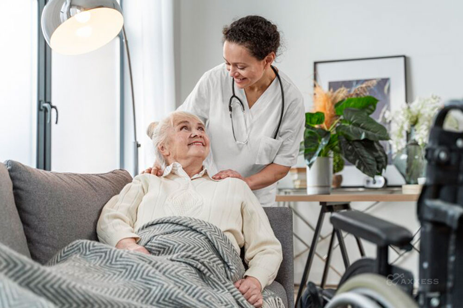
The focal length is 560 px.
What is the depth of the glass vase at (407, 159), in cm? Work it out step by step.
Opposite edges: (413, 140), (413, 184)
True size ≈ 25.1 cm
Size in the image = 184 − 140 = 44 px
Depth = focal length × true size / size in the image = 560 × 25.1 / 44 = 319.5 cm
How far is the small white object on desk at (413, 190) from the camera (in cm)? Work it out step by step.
Opposite edges: (401, 188), (421, 188)
True size ≈ 11.2 cm
Size in the image = 421 − 401 = 20 px
Depth = focal length × true size / size in the image = 560 × 11.2 / 20 = 313.6 cm
